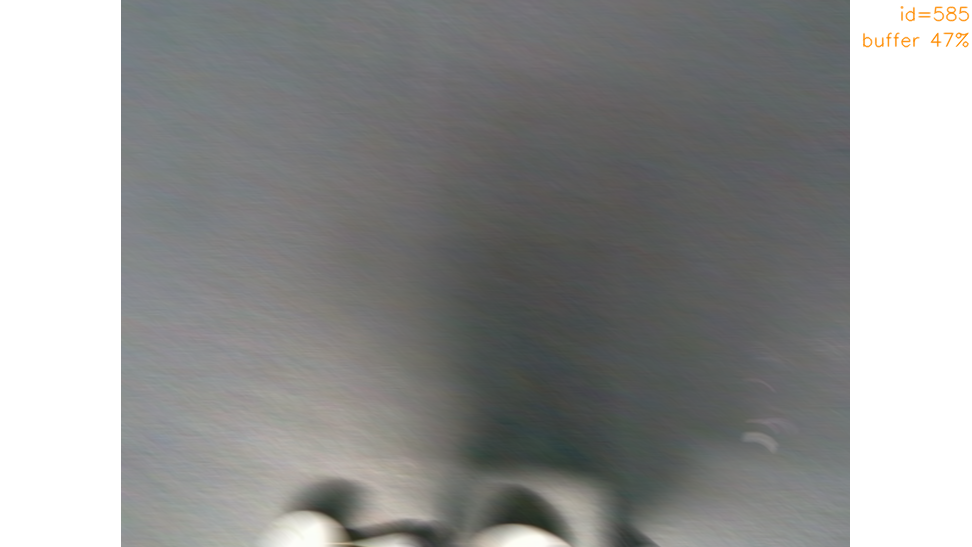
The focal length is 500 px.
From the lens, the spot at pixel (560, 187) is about ten centimetres away.
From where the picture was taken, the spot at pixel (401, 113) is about ten centimetres away.
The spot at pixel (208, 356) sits eleven centimetres from the camera.
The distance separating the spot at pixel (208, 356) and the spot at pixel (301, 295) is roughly three centimetres.
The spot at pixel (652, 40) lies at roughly nine centimetres from the camera.
